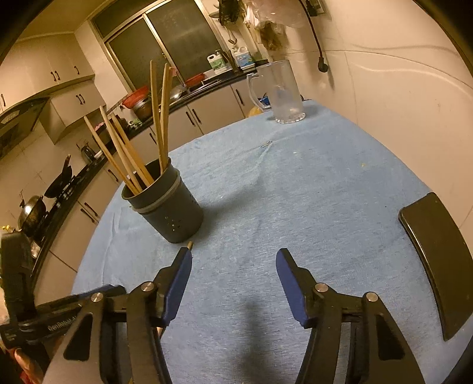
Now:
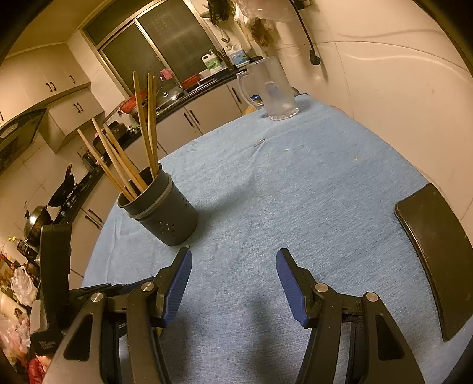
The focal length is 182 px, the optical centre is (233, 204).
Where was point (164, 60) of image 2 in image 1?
[170, 57]
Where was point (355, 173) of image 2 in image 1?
[362, 179]
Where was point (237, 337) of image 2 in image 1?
[247, 337]
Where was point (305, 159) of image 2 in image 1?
[314, 162]
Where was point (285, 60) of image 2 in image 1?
[291, 65]
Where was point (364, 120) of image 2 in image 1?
[368, 129]
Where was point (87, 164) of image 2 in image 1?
[85, 157]
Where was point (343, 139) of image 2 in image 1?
[350, 146]
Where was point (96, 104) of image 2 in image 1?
[99, 97]
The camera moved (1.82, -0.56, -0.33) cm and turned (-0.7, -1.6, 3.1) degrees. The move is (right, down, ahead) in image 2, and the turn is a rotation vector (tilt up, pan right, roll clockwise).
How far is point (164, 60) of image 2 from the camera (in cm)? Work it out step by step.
Match in image 1: (170, 57)
Lens distortion: too large to triangulate
Depth ≈ 133.1 cm
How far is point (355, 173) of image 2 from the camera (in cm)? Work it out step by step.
Match in image 1: (362, 179)
Lens distortion: too large to triangulate
Depth ≈ 19.3 cm
